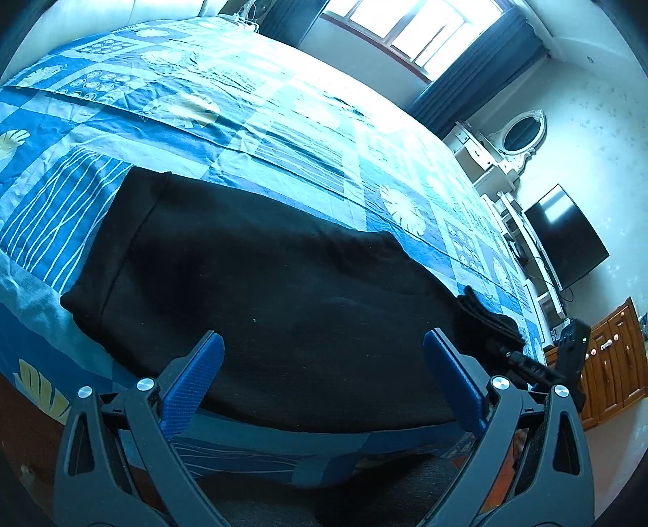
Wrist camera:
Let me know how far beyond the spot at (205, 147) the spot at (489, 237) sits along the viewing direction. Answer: 50.0cm
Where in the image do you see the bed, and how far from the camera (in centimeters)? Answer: (284, 122), 40.6cm
